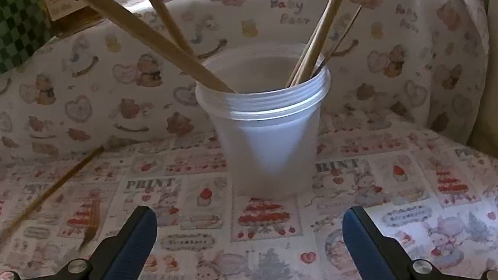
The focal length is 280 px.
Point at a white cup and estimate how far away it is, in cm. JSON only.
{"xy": [266, 128], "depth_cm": 17.4}
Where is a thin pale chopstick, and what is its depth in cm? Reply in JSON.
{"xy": [60, 183], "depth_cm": 27.3}
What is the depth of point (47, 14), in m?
0.221
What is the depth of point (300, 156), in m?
0.204
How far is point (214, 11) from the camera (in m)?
0.231
